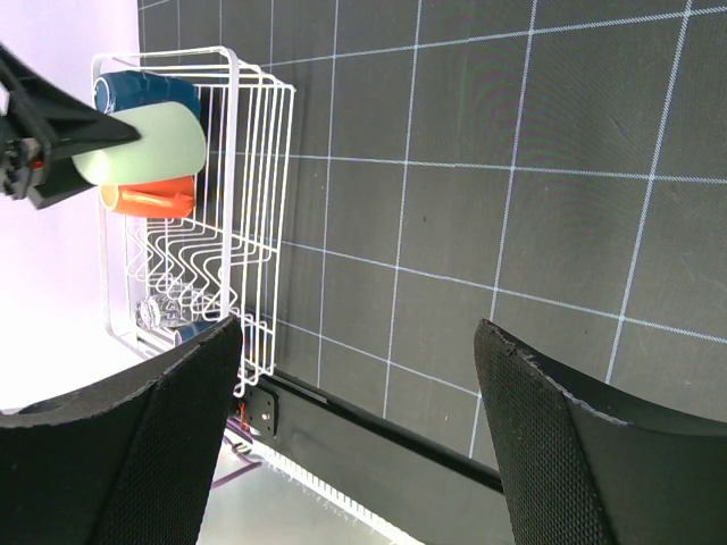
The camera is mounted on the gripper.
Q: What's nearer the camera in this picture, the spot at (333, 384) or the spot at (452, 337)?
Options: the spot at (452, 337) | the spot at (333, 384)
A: the spot at (452, 337)
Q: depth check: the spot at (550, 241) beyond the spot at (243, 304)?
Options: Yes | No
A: No
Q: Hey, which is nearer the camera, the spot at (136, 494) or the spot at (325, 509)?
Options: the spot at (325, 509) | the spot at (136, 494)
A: the spot at (136, 494)
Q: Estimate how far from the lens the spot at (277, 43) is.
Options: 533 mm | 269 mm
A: 533 mm
